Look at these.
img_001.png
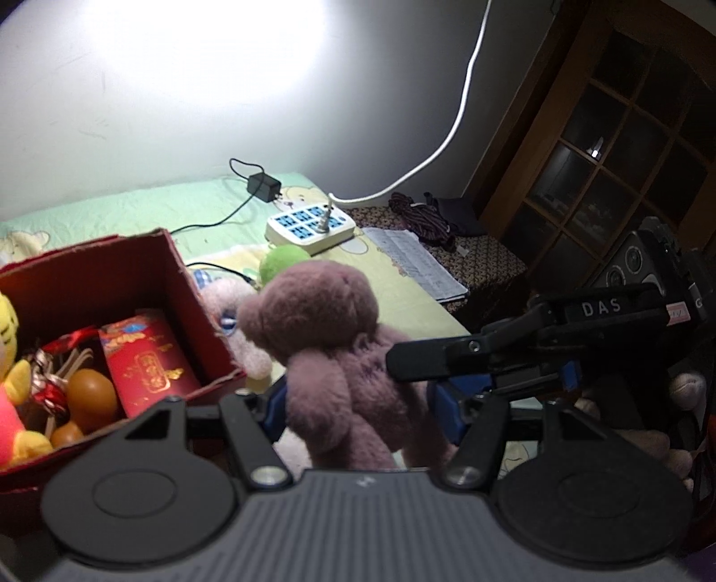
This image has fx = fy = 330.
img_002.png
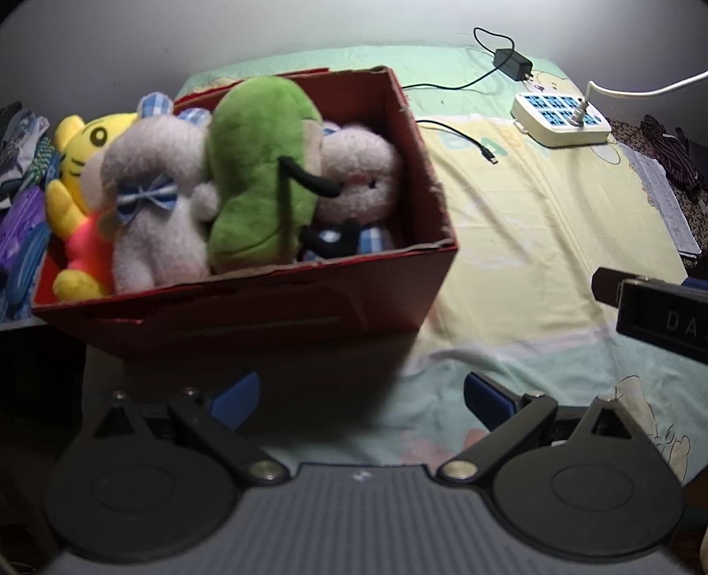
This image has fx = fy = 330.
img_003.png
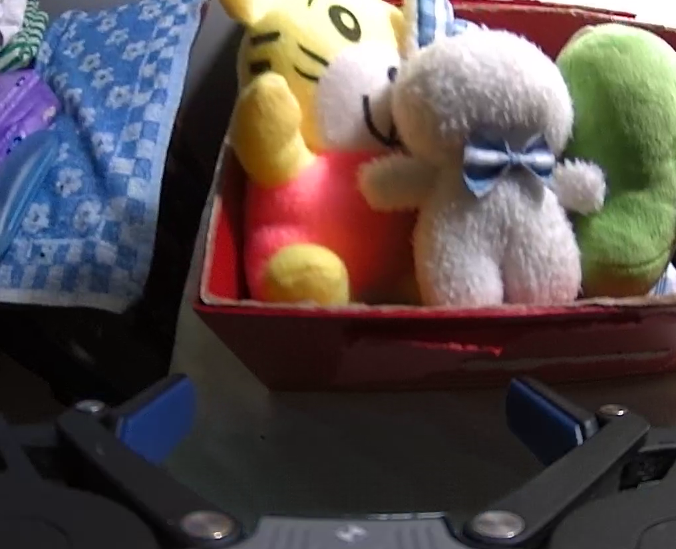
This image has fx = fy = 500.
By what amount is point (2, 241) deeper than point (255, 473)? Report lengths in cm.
8.9 cm
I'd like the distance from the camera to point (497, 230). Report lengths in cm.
18.0 cm
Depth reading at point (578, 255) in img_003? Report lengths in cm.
18.6 cm
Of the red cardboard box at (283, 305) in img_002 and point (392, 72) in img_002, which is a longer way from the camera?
point (392, 72) in img_002
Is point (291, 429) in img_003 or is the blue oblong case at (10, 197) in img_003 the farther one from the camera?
the blue oblong case at (10, 197) in img_003
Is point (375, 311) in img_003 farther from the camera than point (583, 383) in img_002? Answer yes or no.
no
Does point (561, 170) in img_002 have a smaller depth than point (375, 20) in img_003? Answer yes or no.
no
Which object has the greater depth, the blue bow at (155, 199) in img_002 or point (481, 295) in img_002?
point (481, 295) in img_002
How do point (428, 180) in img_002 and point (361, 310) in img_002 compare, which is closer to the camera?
point (428, 180) in img_002
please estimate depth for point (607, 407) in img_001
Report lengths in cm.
14.1 cm
